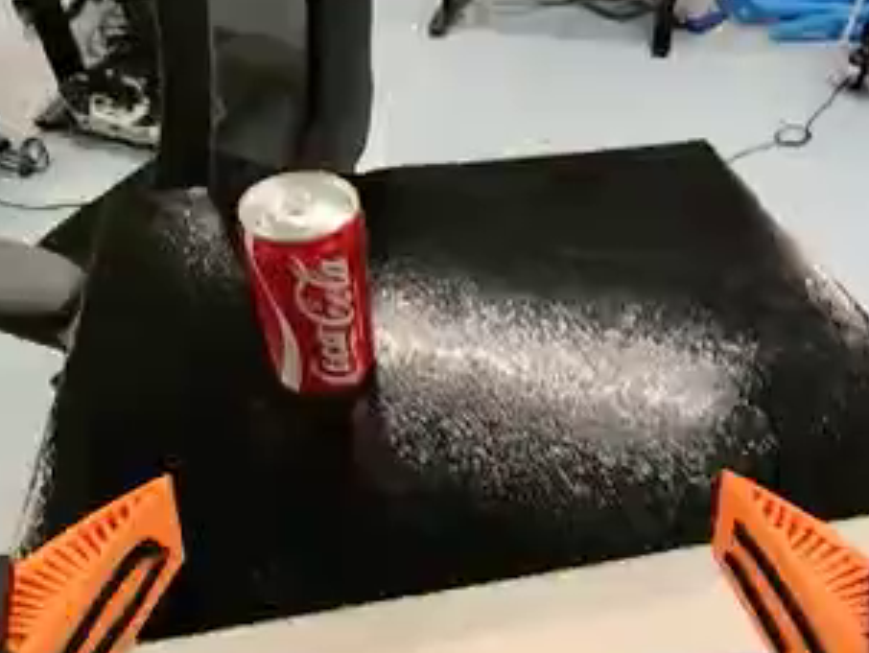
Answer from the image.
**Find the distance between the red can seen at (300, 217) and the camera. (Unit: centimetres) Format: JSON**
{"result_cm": 32.6}

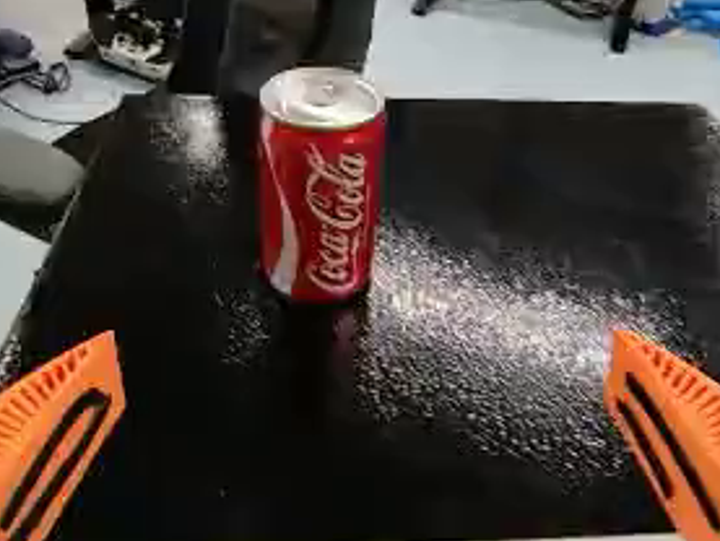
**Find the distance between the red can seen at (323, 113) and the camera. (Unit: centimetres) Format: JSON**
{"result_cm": 28.0}

